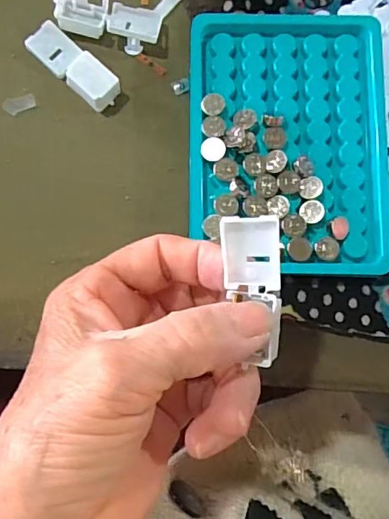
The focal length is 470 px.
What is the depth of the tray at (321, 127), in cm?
23.8
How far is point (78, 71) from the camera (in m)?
0.242
